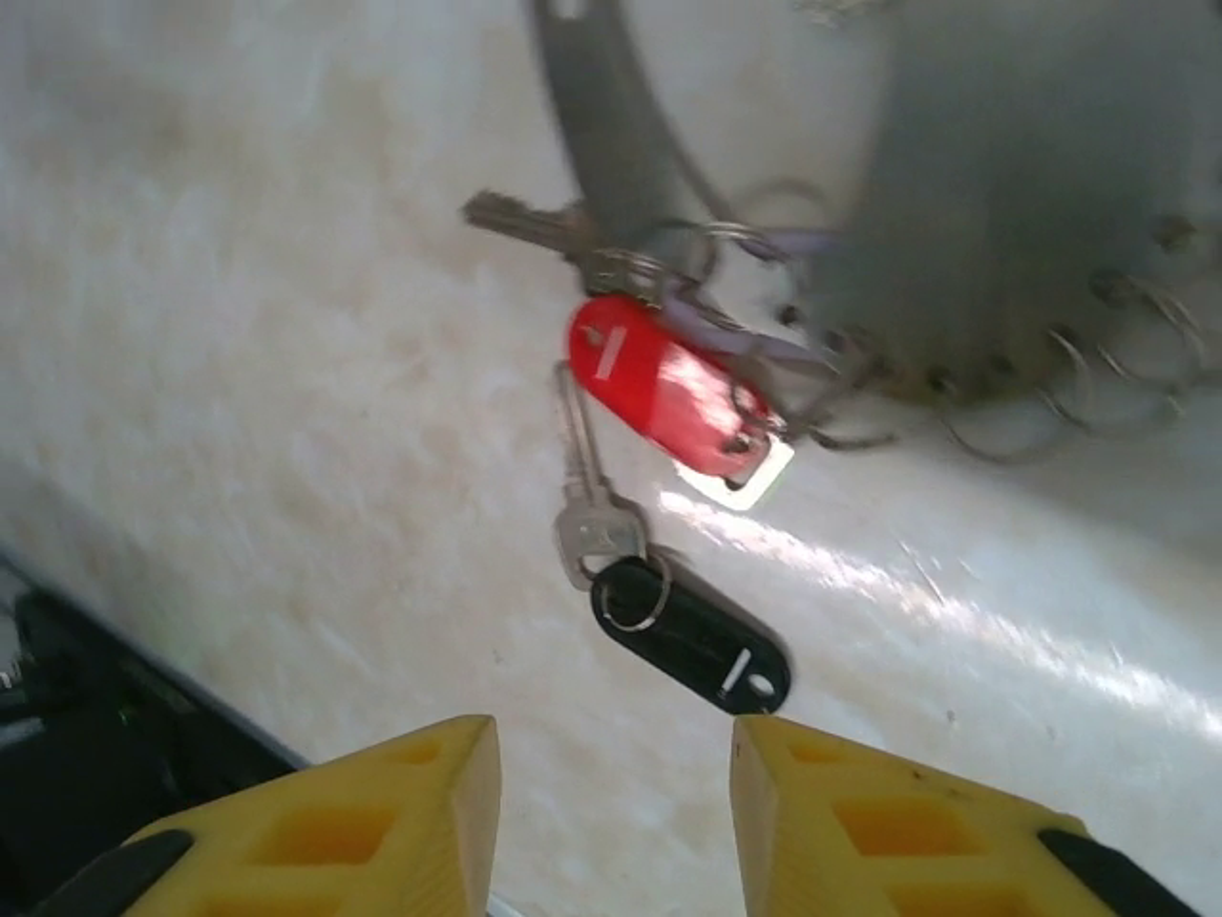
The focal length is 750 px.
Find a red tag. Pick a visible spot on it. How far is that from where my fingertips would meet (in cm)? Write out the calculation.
Where the fingertips would meet: pixel (616, 750), depth ≈ 9.3 cm
Red tag: pixel (663, 386), depth ≈ 15.0 cm
Forward = object depth - fingertip depth = 15.0 - 9.3 = 5.7 cm
Right of the fingertips ≈ 1.0 cm
Down from the fingertips ≈ -5.1 cm
Straight-line distance = sqrt(forward^2 + right^2 + down^2) = sqrt(5.7^2 + 1.0^2 + (-5.1)^2) = 7.7 cm
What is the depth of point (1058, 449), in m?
0.122
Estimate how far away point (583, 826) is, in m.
0.200
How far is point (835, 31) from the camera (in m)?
0.123
